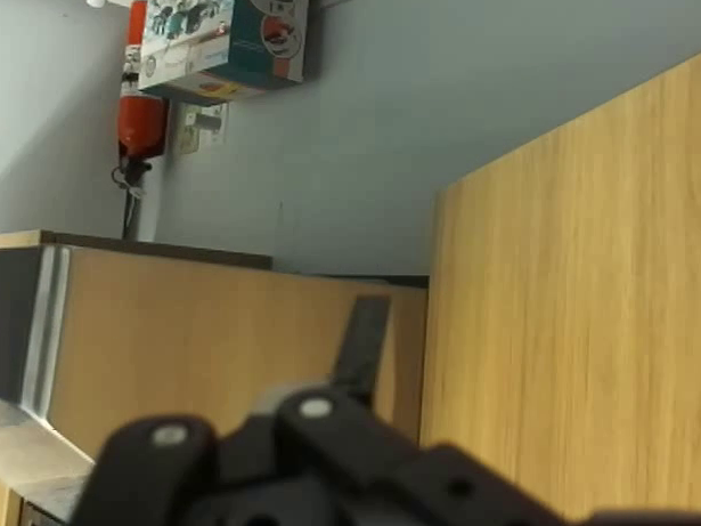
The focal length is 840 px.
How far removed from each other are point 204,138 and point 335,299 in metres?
1.176

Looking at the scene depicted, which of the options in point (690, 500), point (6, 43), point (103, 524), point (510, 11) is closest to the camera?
point (103, 524)

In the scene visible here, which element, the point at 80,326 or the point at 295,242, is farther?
the point at 295,242

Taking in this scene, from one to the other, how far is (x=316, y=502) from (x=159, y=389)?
341 millimetres

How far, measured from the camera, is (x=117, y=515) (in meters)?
0.099

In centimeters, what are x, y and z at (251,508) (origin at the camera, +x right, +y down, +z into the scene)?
(-1.3, 3.3, 11.7)

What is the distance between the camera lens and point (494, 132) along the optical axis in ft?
3.393

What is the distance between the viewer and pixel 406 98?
46.28 inches

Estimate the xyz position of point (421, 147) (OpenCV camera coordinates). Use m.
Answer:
(0.098, -0.159, 1.141)

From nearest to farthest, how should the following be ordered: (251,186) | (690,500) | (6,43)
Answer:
(690,500), (251,186), (6,43)

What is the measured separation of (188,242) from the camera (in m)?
1.628

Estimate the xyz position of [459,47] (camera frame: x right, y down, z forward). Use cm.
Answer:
(14.6, -28.8, 109.4)

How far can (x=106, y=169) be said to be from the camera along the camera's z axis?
1792mm

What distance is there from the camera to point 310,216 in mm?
1329

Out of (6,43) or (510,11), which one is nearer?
(510,11)

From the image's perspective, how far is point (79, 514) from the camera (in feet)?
0.330

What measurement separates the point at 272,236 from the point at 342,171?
7.90 inches

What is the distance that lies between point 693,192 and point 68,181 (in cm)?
155.0

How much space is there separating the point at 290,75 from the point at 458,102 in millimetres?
337

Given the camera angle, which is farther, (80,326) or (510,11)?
(510,11)

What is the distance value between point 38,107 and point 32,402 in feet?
4.701

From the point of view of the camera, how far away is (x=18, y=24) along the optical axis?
1682 millimetres

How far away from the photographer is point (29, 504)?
113.0cm
